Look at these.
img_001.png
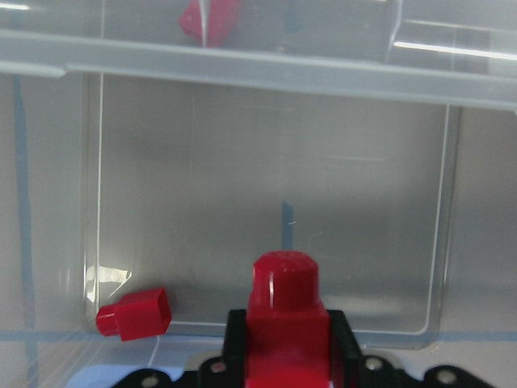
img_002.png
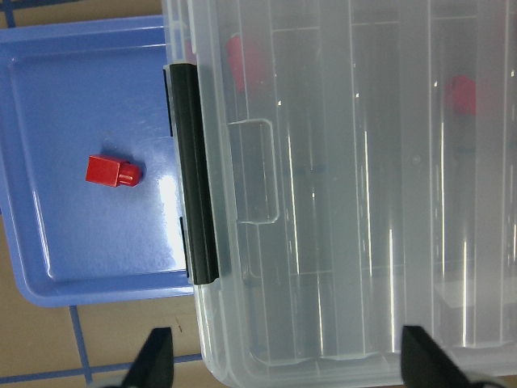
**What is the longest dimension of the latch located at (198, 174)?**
175 millimeters.

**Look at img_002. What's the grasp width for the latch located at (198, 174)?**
23 millimeters.

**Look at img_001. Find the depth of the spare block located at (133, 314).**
305 millimeters.

